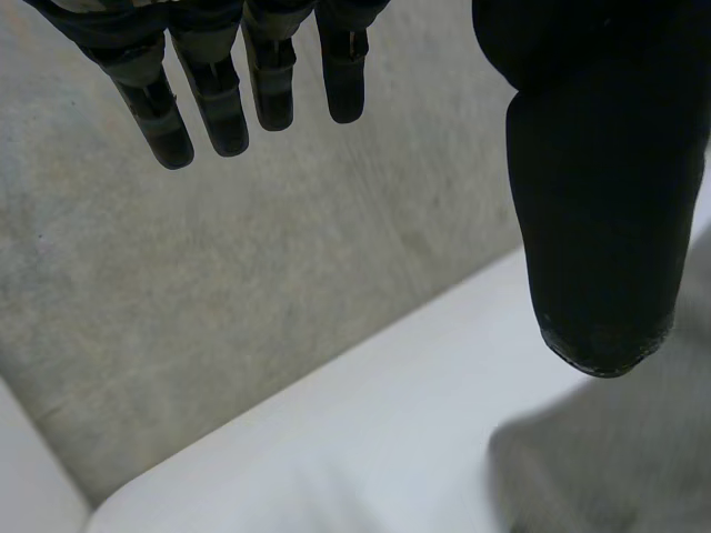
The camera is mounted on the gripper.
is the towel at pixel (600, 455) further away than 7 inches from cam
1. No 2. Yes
2
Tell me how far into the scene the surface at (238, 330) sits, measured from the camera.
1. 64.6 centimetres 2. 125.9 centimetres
1
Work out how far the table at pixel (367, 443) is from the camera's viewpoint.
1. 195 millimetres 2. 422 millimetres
2
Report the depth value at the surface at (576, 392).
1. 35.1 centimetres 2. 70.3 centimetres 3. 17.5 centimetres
1
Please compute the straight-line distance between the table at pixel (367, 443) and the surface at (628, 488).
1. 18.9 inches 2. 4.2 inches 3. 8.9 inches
3
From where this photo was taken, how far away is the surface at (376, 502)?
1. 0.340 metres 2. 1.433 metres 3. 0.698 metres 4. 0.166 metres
1
